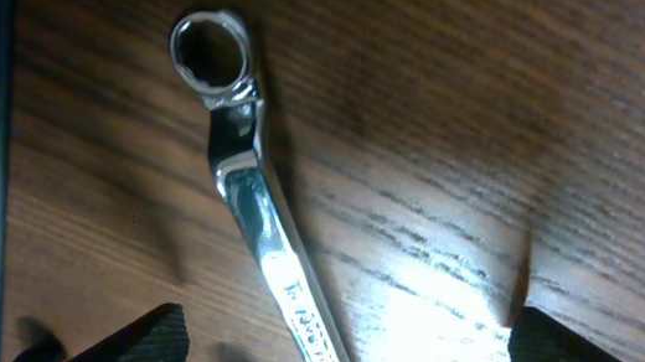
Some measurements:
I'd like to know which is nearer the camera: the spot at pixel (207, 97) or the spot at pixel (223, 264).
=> the spot at pixel (207, 97)
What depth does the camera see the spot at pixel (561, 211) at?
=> 8.4cm
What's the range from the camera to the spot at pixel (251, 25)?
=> 7.6cm
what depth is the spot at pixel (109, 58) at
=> 8.5cm
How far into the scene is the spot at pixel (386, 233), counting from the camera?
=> 9.2cm
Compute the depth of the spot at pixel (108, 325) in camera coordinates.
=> 12.0cm
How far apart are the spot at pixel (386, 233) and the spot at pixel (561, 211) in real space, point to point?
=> 3.8cm
